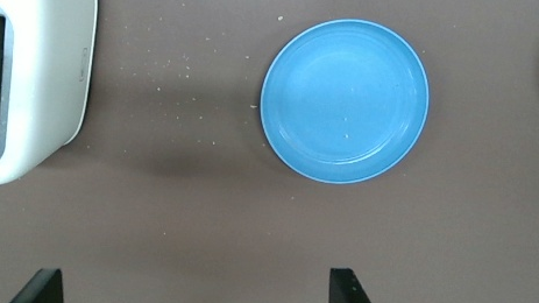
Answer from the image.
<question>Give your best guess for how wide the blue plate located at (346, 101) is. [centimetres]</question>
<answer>19.9 centimetres</answer>
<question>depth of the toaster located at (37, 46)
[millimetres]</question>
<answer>387 millimetres</answer>
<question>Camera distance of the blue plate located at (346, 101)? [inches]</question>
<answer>21.6 inches</answer>
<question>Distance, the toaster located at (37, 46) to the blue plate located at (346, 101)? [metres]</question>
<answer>0.351 metres</answer>
